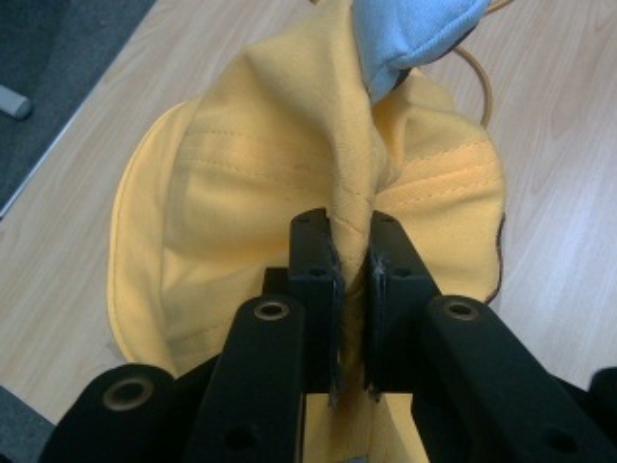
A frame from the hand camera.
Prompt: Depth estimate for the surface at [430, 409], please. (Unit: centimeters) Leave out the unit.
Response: 7.4

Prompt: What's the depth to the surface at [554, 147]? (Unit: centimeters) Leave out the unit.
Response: 37.9

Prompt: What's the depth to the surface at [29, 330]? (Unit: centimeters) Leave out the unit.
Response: 39.7

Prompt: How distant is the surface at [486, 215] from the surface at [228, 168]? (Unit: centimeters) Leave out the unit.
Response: 9.8

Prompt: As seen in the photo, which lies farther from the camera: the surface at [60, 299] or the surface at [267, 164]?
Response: surface at [60, 299]

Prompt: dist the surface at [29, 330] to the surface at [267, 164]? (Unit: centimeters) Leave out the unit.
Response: 37.4

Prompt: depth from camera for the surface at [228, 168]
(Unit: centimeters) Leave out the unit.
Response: 15.7

